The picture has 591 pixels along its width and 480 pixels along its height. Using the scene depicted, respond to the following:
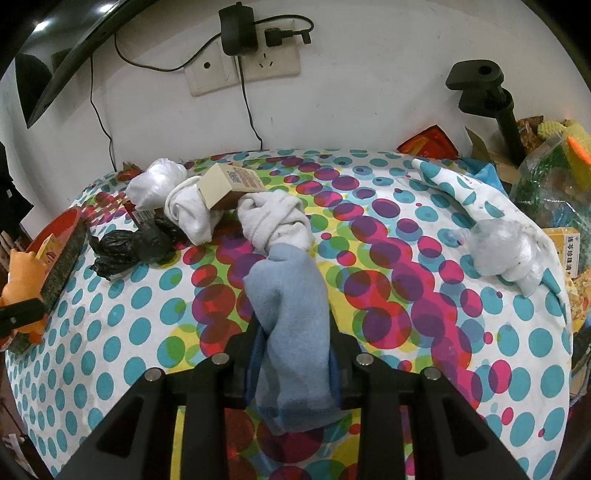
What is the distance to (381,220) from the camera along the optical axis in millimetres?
188

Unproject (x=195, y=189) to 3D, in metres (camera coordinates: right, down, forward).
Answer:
(-0.084, -0.057, 0.179)

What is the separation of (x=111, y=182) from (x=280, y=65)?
42.7cm

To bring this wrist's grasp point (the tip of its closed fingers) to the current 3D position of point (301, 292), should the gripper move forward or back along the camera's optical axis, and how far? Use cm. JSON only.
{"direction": "back", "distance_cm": 3.5}

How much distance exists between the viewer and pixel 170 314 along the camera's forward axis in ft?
0.50

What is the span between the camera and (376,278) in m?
0.15

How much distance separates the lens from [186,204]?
0.559 ft

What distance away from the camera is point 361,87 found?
0.739 ft

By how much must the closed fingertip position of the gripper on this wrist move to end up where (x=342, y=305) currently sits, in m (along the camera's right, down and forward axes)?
(0.031, -0.004, 0.011)

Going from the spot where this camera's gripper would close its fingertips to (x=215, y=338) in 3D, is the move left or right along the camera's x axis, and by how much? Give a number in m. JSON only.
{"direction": "left", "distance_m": 0.051}

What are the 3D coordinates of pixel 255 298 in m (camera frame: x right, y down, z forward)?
(-0.016, 0.019, 0.099)

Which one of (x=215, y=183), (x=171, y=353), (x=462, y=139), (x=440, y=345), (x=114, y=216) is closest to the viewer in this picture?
(x=440, y=345)

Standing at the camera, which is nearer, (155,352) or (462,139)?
(155,352)

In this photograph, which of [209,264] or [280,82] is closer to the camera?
[209,264]

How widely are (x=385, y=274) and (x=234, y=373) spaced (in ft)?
0.39

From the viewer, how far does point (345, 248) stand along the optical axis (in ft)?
0.56

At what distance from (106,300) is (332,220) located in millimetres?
236

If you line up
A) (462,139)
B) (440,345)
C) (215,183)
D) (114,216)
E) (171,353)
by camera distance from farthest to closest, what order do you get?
(114,216), (462,139), (215,183), (171,353), (440,345)

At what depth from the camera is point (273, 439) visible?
3.56 inches

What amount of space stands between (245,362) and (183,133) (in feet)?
1.27

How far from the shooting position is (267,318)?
0.10 metres

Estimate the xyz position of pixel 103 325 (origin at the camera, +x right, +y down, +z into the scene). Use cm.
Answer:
(-17.5, 6.6, 14.9)

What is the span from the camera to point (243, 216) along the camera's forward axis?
172 mm

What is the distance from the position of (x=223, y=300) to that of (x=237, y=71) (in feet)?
0.96

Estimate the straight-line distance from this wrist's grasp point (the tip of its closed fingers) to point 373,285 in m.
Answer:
0.06

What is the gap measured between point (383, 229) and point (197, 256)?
164 millimetres
